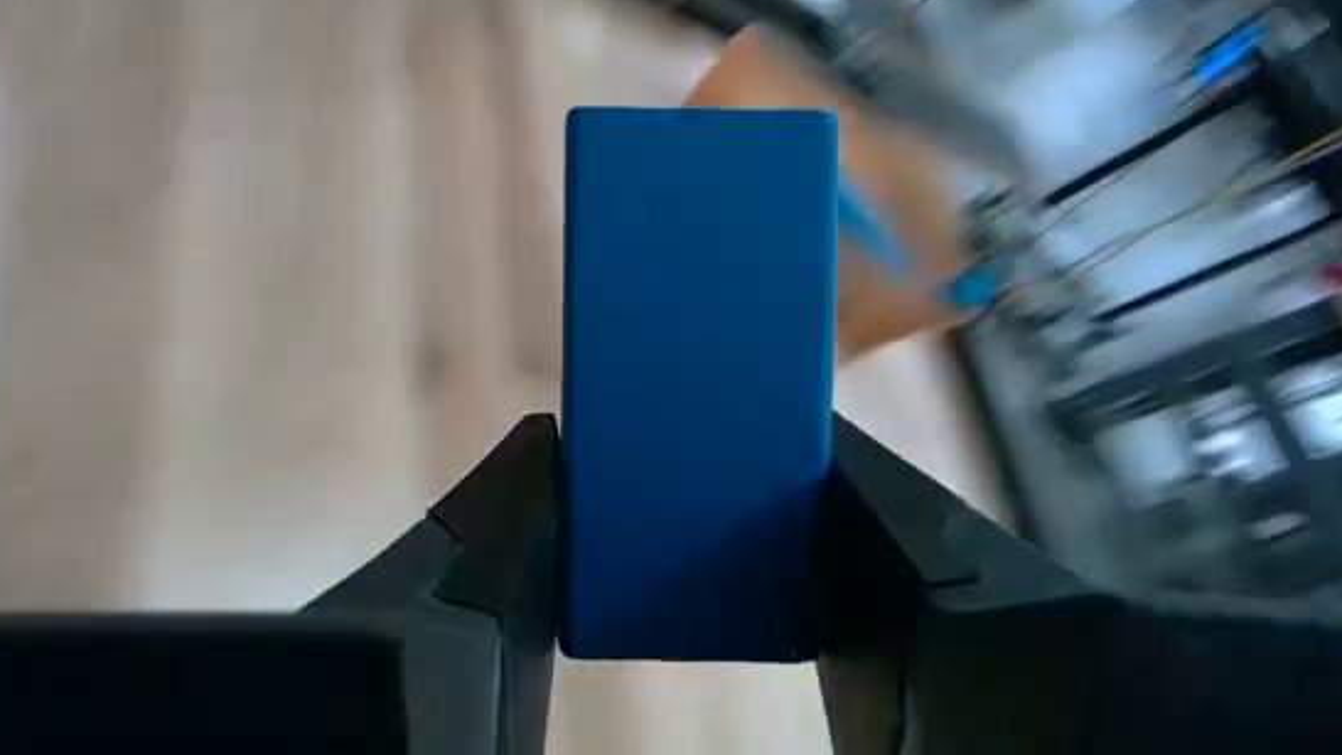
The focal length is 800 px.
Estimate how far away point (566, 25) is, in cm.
47.0
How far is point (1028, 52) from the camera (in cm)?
384.3
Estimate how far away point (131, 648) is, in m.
0.035
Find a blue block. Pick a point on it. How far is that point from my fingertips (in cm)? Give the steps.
Where the fingertips would meet: pixel (650, 450), depth ≈ 10.9 cm
Blue block: pixel (699, 377), depth ≈ 8.8 cm
Forward = object depth − fingertip depth = 8.8 − 10.9 = -2.1 cm
Right of the fingertips ≈ 0.3 cm
Down from the fingertips ≈ -1.2 cm
Straight-line distance = √(forward² + right² + down²) = √((-2.1)² + 0.3² + (-1.2)²) = 2.4 cm
